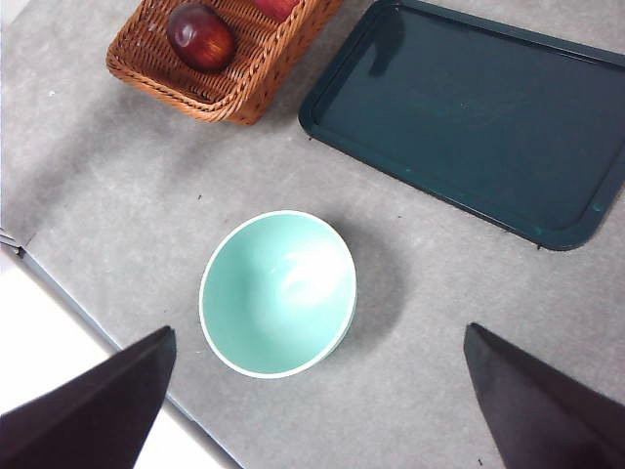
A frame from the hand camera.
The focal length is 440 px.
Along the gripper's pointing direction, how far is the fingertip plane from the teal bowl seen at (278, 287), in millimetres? The teal bowl seen at (278, 287): 223 millimetres.
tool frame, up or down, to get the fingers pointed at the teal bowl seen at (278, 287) In the gripper's frame, the vertical direction toward the teal bowl seen at (278, 287) is down.
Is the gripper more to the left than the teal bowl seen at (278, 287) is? No.
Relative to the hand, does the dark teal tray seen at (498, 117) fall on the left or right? Right for the dark teal tray seen at (498, 117).
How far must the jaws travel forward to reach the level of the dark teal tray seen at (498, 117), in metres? Roughly 0.26 metres ahead of the tips.
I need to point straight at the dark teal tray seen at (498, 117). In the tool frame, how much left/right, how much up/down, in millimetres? It's 144 millimetres right and 30 millimetres up in the gripper's frame.
